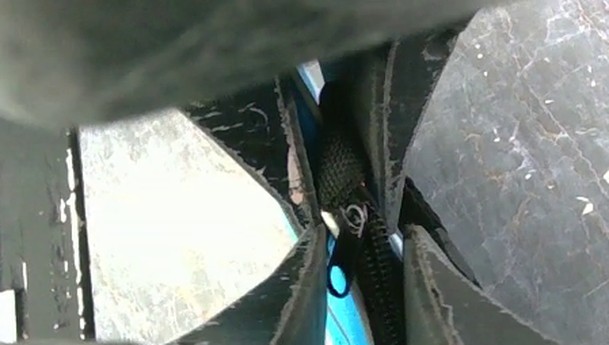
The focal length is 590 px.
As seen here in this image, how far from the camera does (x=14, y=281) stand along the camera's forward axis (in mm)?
423

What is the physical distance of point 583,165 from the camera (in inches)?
14.18

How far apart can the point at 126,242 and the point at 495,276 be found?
24.6 centimetres

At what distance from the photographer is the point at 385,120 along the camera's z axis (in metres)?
0.126

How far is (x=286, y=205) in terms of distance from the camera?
0.464 ft

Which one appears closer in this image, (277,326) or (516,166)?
(277,326)

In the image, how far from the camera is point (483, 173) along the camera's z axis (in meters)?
0.373

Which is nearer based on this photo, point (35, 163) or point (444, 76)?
point (444, 76)

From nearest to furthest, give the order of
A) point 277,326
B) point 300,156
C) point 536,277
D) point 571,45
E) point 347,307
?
point 277,326 < point 300,156 < point 347,307 < point 536,277 < point 571,45

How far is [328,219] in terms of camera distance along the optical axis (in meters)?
0.144

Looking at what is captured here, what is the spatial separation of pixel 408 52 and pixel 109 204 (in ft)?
1.161

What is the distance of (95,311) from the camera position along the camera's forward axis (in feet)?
1.334

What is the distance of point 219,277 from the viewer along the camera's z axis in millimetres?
394

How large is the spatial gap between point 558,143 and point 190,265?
255 millimetres

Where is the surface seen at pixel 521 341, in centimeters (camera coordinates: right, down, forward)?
(2.9, 2.3, 7.6)

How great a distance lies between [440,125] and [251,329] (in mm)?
323

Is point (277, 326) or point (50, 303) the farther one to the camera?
point (50, 303)

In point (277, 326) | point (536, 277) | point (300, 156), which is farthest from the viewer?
point (536, 277)

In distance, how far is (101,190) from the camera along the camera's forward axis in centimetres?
42.8

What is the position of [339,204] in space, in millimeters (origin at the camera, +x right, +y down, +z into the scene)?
(9, 8, 143)

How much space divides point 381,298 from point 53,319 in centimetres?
33.5

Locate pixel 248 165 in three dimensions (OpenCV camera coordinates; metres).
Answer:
(-0.011, -0.002, 0.123)

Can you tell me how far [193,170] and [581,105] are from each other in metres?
0.266
